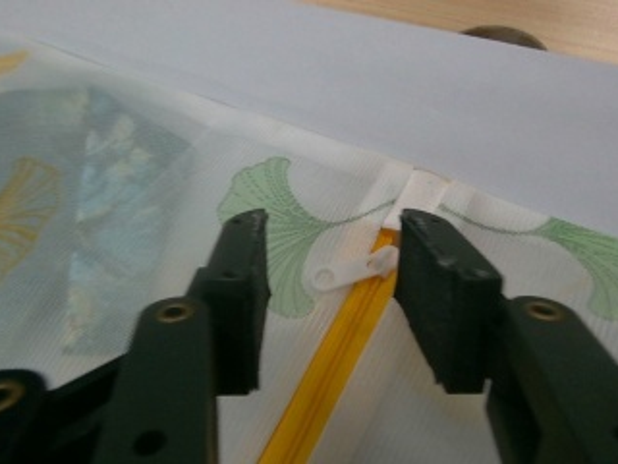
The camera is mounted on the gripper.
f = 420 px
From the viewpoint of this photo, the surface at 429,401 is 11 centimetres away.
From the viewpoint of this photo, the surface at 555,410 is 5 centimetres away.
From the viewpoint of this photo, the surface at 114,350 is 12 centimetres away.
